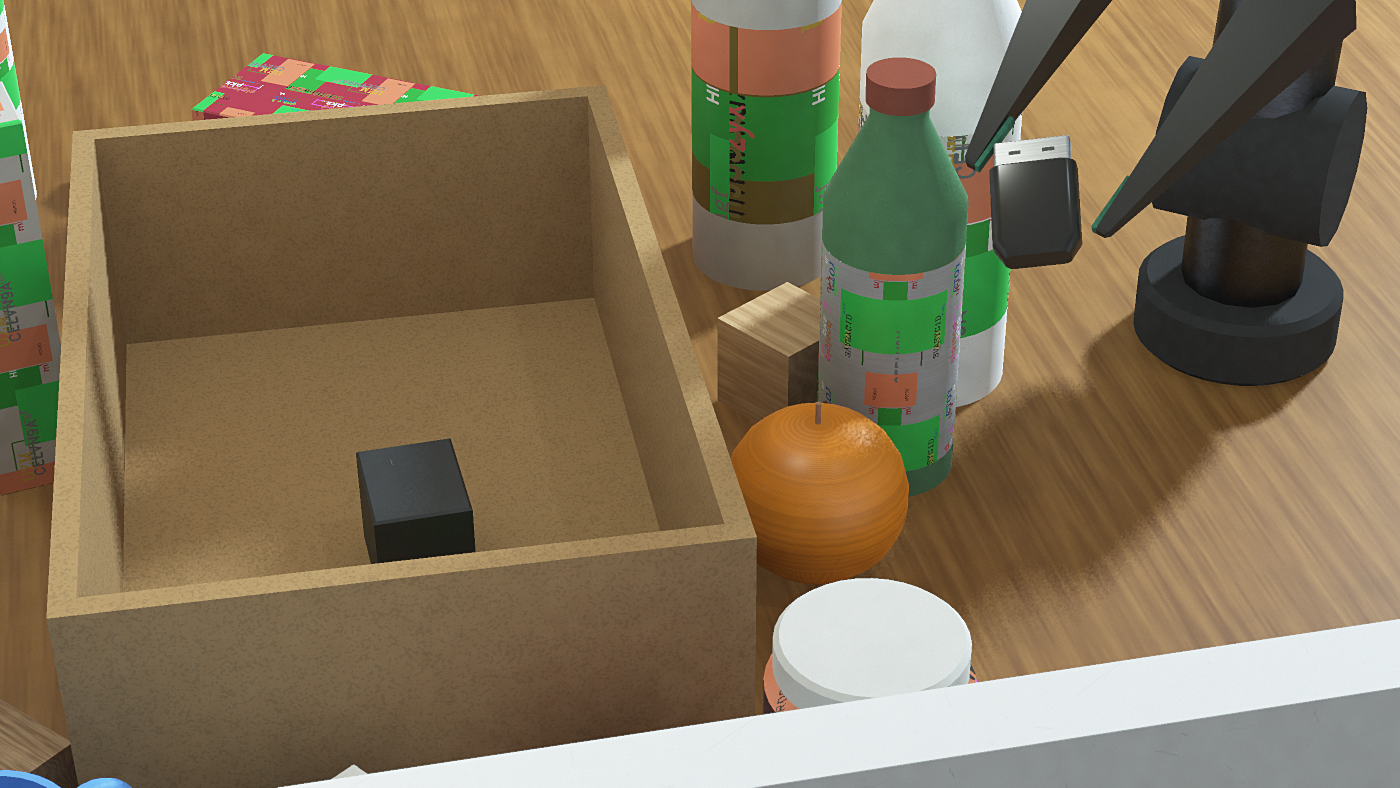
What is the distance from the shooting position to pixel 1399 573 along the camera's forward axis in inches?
43.60

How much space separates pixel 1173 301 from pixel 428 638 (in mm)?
471

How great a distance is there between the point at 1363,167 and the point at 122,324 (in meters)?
0.69

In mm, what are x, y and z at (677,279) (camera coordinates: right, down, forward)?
(-12, -61, 1320)

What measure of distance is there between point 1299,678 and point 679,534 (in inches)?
17.74

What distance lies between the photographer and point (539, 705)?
0.96 metres

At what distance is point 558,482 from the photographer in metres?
1.16

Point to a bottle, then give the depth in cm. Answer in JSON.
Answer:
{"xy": [895, 273], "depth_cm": 108.8}

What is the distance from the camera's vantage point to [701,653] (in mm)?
959

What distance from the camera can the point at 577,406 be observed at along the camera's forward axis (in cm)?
121.5

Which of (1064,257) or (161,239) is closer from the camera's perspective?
(1064,257)

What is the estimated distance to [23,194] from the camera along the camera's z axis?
1087mm

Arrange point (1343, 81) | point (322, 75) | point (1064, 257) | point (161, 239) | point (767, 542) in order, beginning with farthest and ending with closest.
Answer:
point (1343, 81) > point (322, 75) > point (161, 239) > point (767, 542) > point (1064, 257)

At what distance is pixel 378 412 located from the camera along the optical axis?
3.974 ft

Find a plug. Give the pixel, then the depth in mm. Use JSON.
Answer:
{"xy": [1035, 202], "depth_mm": 880}

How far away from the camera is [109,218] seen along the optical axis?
1.22 meters

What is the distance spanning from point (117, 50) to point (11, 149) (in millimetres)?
494

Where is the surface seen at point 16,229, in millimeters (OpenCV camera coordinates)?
(-300, -72, 1094)

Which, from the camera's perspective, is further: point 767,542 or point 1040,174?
point 767,542
